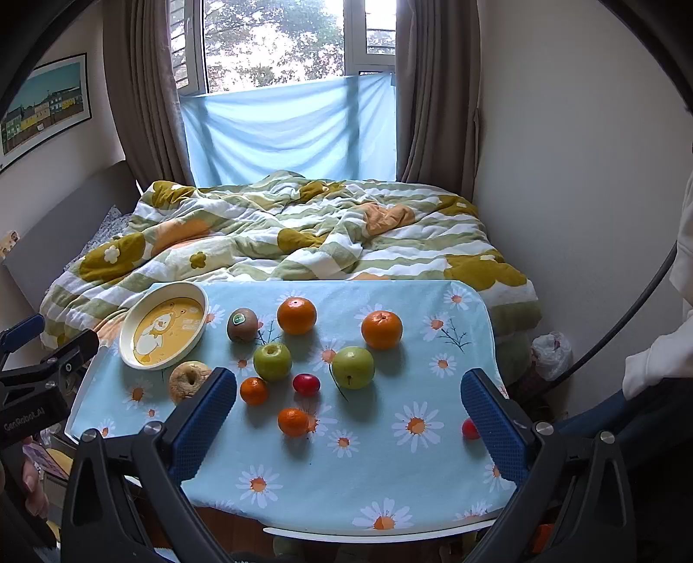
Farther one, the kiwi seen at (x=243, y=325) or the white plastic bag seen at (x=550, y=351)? white plastic bag
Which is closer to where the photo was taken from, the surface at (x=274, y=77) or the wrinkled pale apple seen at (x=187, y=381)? wrinkled pale apple seen at (x=187, y=381)
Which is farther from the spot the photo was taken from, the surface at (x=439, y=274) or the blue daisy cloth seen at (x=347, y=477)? surface at (x=439, y=274)
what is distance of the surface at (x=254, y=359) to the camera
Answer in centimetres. 32.4
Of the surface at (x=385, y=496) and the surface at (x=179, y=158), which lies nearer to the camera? surface at (x=385, y=496)
